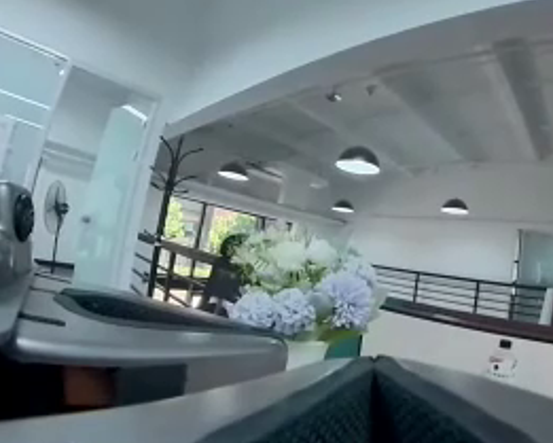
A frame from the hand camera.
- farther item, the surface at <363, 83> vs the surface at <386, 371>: The surface at <363, 83>
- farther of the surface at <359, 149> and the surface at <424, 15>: The surface at <359, 149>
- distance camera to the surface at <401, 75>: 3.34 metres
